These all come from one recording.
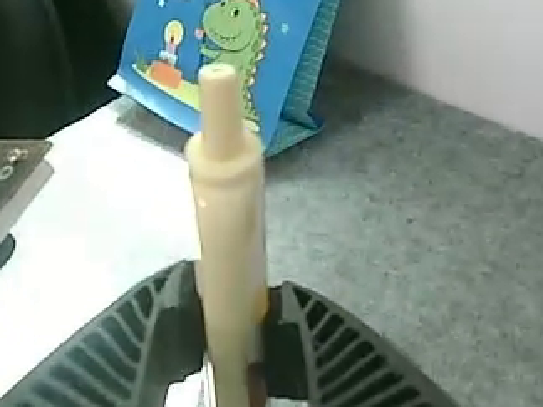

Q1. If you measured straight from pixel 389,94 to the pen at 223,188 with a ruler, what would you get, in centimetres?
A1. 56.5 centimeters

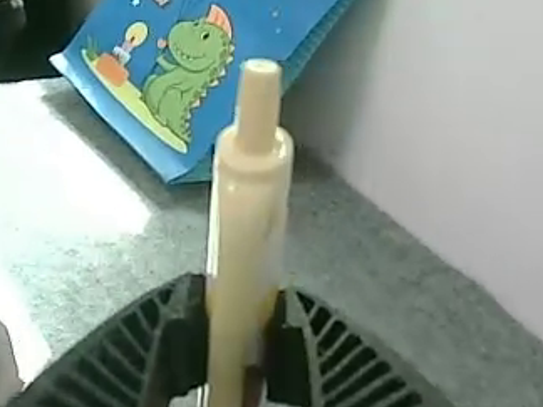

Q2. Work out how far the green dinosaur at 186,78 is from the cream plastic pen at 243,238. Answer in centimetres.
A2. 52.0 centimeters

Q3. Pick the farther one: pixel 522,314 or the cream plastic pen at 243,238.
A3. Pixel 522,314

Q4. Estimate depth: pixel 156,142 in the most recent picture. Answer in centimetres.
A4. 59.9 centimeters

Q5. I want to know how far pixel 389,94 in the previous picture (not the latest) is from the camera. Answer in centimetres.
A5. 65.8 centimeters

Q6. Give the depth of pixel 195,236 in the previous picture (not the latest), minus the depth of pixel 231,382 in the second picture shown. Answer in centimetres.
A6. 44.0 centimeters

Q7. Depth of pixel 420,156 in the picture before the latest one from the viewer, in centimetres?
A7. 58.8 centimeters

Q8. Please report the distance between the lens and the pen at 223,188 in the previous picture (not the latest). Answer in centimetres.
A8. 11.1 centimeters

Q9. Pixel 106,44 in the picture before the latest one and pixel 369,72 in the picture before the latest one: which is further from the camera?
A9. Pixel 106,44 in the picture before the latest one

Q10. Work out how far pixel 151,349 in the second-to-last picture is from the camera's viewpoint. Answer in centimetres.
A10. 10.7 centimeters

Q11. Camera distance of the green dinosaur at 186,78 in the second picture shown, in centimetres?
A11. 61.9 centimeters

